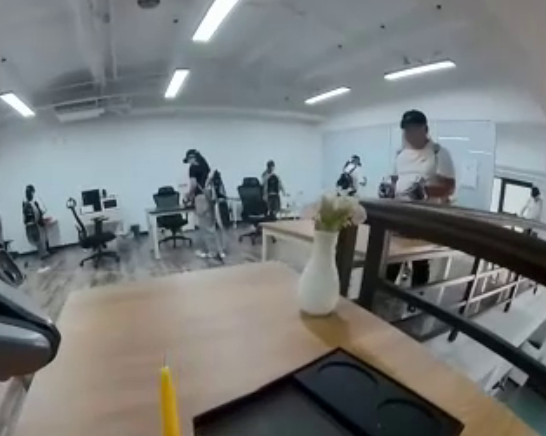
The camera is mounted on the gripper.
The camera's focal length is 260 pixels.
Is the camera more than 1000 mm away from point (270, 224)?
yes
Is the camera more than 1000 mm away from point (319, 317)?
no
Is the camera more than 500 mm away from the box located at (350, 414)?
no
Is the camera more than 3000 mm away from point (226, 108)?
yes
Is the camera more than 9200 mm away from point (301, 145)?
no
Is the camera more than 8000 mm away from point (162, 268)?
no
